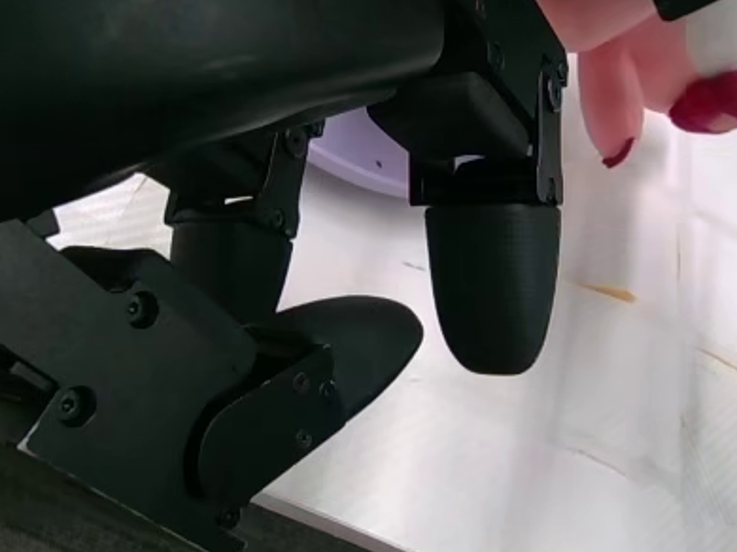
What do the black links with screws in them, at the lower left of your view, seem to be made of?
They seem to be made of black-finished metal or hard plastic.
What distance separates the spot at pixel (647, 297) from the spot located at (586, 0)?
The real-world distance between the spot at pixel (647, 297) and the spot located at (586, 0) is approximately 19.9 cm.
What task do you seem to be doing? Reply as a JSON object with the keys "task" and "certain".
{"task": "holding an open robot hand over a white surface, perhaps to reach for something", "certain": false}
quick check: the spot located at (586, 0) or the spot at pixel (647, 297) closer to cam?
Comparing how far the spot located at (586, 0) and the spot at pixel (647, 297) are from the camera, the nearer is the spot located at (586, 0).
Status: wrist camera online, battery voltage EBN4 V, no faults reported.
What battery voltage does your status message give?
EBN4 V
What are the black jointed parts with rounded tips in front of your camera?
Robot hand fingers
